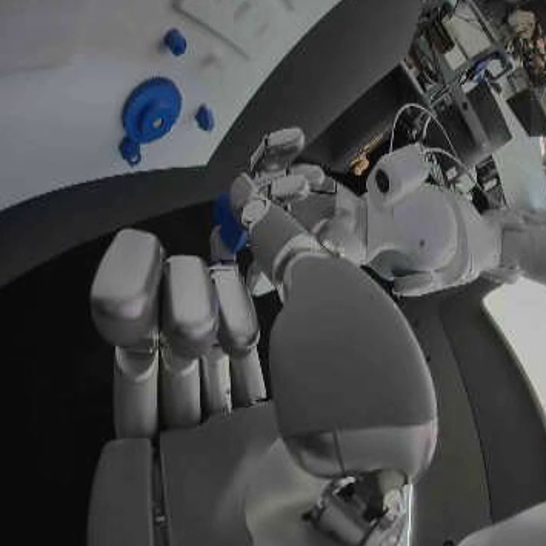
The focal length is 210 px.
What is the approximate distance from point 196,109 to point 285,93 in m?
0.17

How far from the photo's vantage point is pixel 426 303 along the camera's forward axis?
2.33m

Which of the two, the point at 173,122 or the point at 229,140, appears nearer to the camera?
the point at 173,122

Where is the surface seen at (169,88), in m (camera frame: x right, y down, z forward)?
(-0.090, -0.134, 0.145)

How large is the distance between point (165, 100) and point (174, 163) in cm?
11.9

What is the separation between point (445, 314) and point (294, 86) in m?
2.77

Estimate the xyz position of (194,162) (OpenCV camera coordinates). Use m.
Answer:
(-0.121, -0.140, 0.294)

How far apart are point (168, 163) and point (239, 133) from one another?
13.1 cm

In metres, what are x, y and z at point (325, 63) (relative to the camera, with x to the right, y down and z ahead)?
(0.093, -0.290, 0.286)

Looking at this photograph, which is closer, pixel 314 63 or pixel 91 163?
pixel 91 163

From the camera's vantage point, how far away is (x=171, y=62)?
133 millimetres

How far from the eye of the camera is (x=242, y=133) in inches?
12.92

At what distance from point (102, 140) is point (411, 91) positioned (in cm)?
129.7

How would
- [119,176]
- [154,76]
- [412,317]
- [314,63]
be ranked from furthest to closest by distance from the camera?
[412,317]
[314,63]
[119,176]
[154,76]

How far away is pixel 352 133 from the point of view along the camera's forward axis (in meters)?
1.10

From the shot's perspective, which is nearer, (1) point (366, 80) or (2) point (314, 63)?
(2) point (314, 63)

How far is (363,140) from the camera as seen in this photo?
1201 millimetres

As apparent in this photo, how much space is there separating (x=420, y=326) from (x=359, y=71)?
2.67 meters

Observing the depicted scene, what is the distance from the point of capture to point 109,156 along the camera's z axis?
160 millimetres

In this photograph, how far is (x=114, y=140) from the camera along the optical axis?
15.2cm

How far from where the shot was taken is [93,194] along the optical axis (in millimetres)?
181

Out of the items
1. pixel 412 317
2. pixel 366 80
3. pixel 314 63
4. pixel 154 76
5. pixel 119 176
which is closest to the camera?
pixel 154 76

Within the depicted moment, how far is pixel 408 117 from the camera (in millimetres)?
1060
